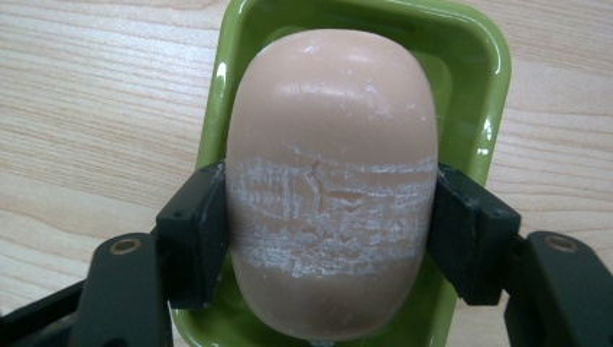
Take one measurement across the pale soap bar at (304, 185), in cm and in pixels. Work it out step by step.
Actual size ≈ 5.1 cm
Edge pixels: (226, 185), (434, 185)
Size in the image = 434 - 226 = 208 px
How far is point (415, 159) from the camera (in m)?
0.071
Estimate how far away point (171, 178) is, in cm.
13.3
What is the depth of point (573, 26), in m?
0.126
